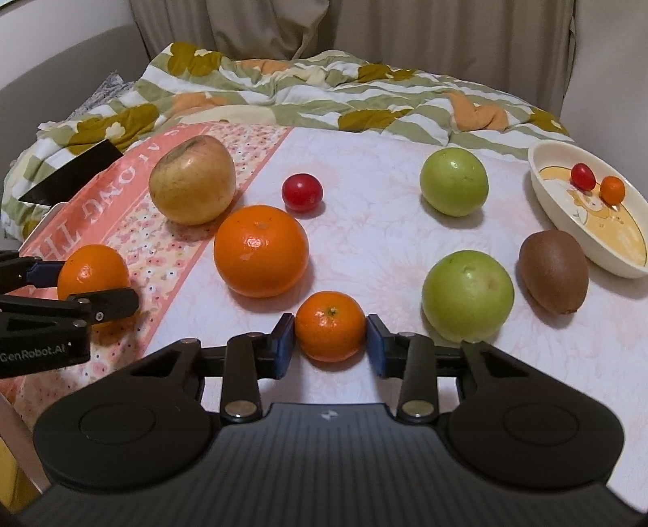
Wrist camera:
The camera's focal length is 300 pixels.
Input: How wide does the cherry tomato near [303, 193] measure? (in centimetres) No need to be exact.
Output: 3 centimetres or so.
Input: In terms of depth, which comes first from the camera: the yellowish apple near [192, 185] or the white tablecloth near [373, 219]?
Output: That's the yellowish apple.
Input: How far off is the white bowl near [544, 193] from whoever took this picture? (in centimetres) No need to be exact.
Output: Estimated at 21 centimetres.
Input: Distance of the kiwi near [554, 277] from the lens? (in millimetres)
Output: It's roughly 152 millimetres from the lens.
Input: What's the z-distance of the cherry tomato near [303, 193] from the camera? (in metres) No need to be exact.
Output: Around 0.22 metres.
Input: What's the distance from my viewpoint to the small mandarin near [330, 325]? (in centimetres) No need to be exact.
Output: It's 13 centimetres away.
